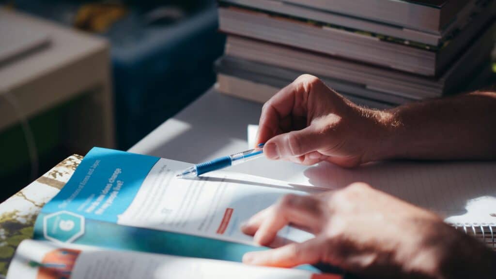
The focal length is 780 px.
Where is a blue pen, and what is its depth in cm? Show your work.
Position in the image: (222, 162)
Endpoints: (176, 176), (263, 150)
Apparent size = sqrt((263 - 176)^2 + (176 - 150)^2) = 91 px
Actual size: about 8.5 cm
Depth = focal length * actual size / apparent size = 780 * 8.5 / 91 = 72.9 cm
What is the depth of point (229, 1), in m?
0.89
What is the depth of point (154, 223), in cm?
64.8
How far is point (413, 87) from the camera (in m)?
0.85
